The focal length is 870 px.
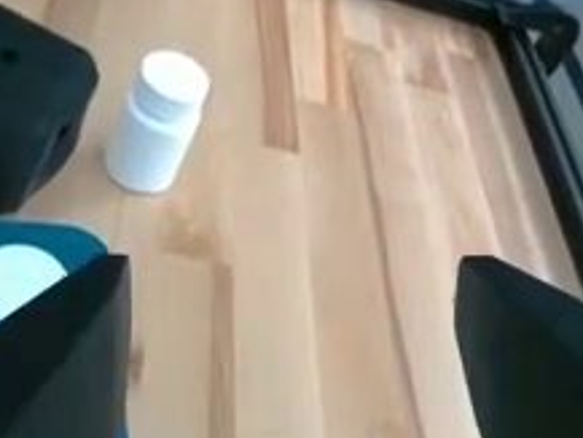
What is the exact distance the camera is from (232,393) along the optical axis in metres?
0.411

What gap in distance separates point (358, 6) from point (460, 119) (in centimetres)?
12.4

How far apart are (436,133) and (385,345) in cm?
19.3

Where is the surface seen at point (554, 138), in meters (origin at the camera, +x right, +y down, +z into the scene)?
(0.185, -0.058, 0.631)

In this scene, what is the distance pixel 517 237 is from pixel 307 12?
224 mm

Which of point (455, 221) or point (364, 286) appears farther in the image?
point (455, 221)

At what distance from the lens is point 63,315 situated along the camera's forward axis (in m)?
0.084

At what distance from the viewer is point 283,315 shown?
0.453 m

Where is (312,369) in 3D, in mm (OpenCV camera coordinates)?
(10, 73, 438)

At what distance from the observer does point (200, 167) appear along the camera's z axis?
49.8cm

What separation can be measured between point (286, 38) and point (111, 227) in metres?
0.228

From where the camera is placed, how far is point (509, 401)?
9.8cm

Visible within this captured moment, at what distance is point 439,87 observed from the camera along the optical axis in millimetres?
644

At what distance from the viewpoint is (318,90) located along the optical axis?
58.7 centimetres

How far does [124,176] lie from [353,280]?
0.137 metres

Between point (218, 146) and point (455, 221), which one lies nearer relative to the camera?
point (218, 146)

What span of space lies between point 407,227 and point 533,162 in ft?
0.479

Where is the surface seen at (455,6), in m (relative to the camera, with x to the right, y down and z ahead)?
(0.132, -0.173, 0.709)

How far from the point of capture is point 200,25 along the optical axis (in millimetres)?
582

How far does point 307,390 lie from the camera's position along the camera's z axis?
42.9cm
